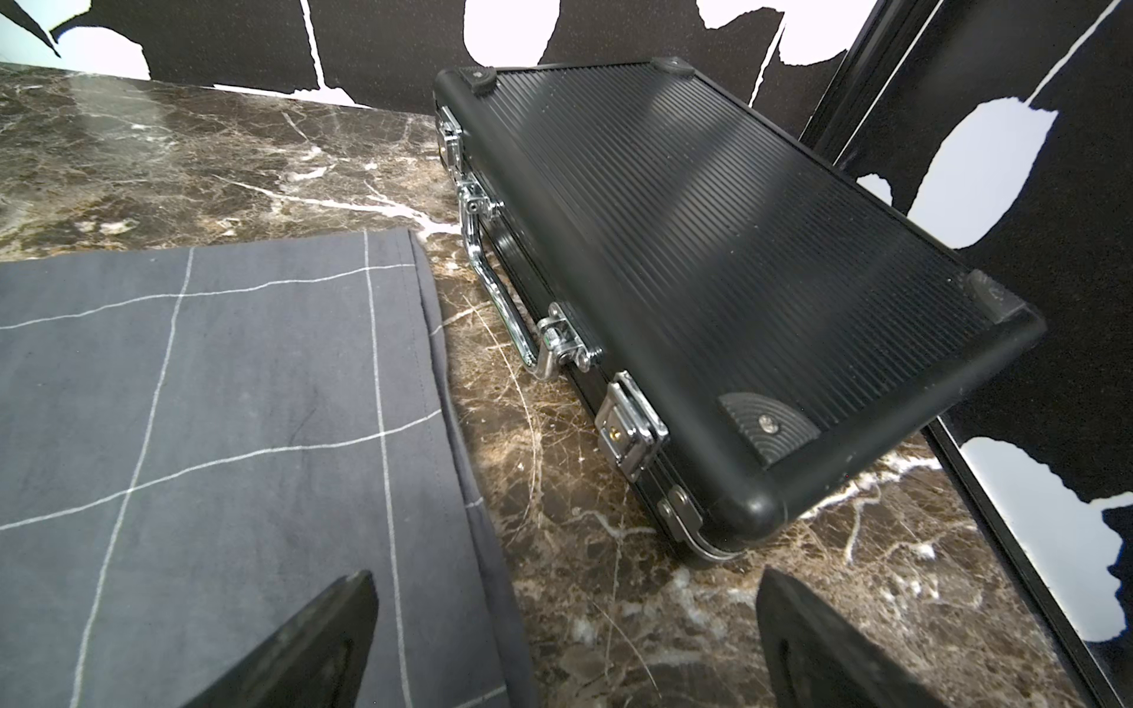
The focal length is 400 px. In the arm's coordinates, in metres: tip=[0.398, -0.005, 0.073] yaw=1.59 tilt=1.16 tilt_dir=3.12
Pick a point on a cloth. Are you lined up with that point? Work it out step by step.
Cloth: at (233, 455)
Where the gripper would land if lowered vertically: (545, 627)
Gap right in the picture ~ -0.128 m
Gap up in the picture ~ 0.050 m
Picture right, in the arm's axes = (cos(yaw), sin(yaw)) = (cos(1.59), sin(1.59)) = (-0.019, 1.000)
Picture up, in the arm's axes = (-sin(yaw), cos(yaw)) = (-1.000, -0.019)
Move = gap right * picture right + gap up * picture up = -0.128 * (-0.019, 1.000) + 0.050 * (-1.000, -0.019) = (-0.048, -0.129) m
Goal = tip + move = (0.398, -0.005) + (-0.048, -0.129) = (0.350, -0.134) m
Length of the move = sqrt((-0.048)**2 + (-0.129)**2) = 0.138 m
Lined up (within 0.02 m)? 0.138 >= 0.02, so no
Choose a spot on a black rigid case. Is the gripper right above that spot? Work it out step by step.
Black rigid case: at (749, 286)
Where the gripper would land if lowered vertically: (545, 627)
Gap right in the picture ~ 0.080 m
Gap up in the picture ~ 0.110 m
Picture right, in the arm's axes = (cos(yaw), sin(yaw)) = (cos(1.59), sin(1.59)) = (-0.019, 1.000)
Picture up, in the arm's axes = (-sin(yaw), cos(yaw)) = (-1.000, -0.019)
Move = gap right * picture right + gap up * picture up = 0.080 * (-0.019, 1.000) + 0.110 * (-1.000, -0.019) = (-0.112, 0.078) m
Goal = tip + move = (0.398, -0.005) + (-0.112, 0.078) = (0.286, 0.073) m
Length of the move = sqrt((-0.112)**2 + 0.078**2) = 0.136 m
Lined up (within 0.02 m)? 0.136 >= 0.02, so no
